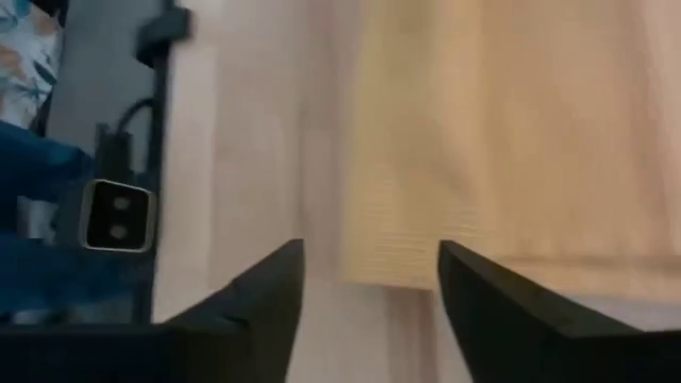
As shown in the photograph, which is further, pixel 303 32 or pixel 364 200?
pixel 303 32

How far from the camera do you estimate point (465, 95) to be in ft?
0.62

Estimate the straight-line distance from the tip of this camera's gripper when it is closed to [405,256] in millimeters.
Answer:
75

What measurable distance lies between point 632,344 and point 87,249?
237 mm

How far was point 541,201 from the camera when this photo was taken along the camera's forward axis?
0.17 metres

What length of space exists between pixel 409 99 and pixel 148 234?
18.9cm

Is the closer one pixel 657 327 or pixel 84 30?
pixel 657 327

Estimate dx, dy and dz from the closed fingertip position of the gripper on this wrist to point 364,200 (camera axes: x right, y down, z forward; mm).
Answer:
(2, -15, 84)

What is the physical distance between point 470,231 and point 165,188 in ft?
0.68

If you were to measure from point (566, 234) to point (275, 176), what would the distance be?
162mm

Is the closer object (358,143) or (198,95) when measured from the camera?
(358,143)

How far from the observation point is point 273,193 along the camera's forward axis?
0.710ft

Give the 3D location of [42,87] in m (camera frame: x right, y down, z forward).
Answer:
(-1.496, -0.530, 1.697)

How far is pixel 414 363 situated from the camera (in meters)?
0.17

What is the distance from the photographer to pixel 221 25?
0.856 feet

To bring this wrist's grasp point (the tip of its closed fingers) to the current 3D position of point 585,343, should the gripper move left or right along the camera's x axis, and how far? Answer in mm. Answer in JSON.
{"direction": "right", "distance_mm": 26}

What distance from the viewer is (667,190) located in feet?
0.50

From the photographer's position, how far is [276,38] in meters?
0.24

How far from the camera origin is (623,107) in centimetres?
16.4

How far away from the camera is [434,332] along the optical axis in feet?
0.56

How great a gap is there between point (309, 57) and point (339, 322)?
0.550 feet

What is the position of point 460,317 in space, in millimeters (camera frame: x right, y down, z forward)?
(31, 32, 89)

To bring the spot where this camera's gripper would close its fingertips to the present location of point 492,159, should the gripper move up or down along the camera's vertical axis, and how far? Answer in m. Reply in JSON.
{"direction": "up", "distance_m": 0.037}

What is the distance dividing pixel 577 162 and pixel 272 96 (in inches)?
7.13

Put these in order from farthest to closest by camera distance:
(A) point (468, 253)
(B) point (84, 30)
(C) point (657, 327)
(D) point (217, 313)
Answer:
(B) point (84, 30) > (C) point (657, 327) > (A) point (468, 253) > (D) point (217, 313)

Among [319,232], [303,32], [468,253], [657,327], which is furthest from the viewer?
[303,32]

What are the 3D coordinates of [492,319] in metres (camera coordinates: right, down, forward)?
(0.033, 0.027, 0.075)
